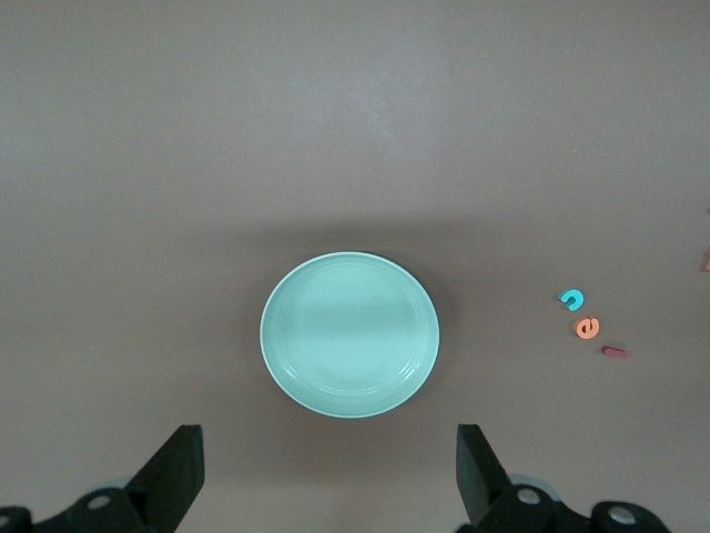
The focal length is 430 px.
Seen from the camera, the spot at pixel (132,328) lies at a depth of 49.7 centimetres.
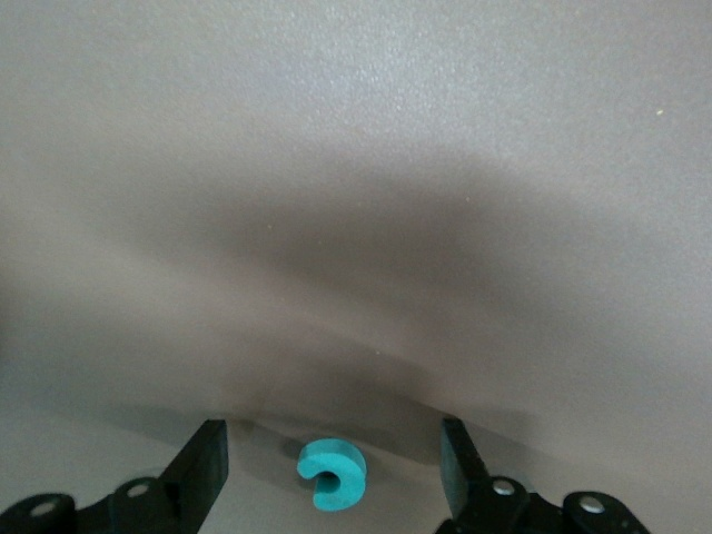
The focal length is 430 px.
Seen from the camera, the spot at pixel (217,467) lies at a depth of 14.7 centimetres.
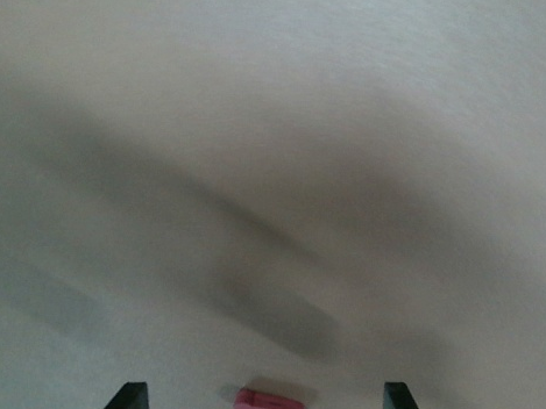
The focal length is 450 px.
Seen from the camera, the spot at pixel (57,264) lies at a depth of 17.1 centimetres.
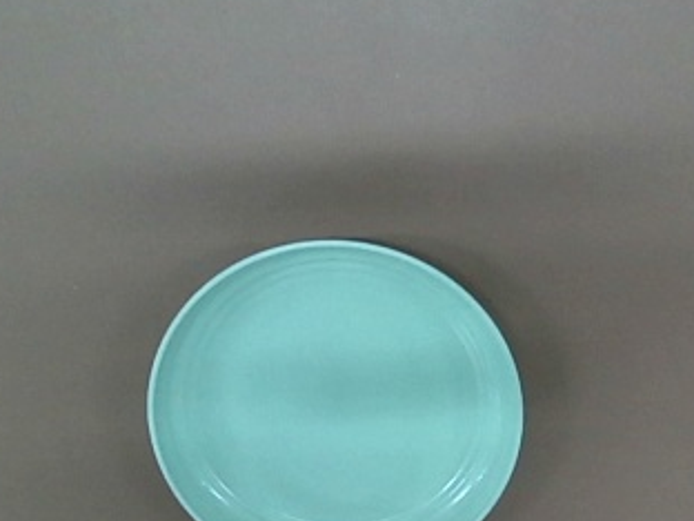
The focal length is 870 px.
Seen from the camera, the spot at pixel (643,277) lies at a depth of 45.0 centimetres.
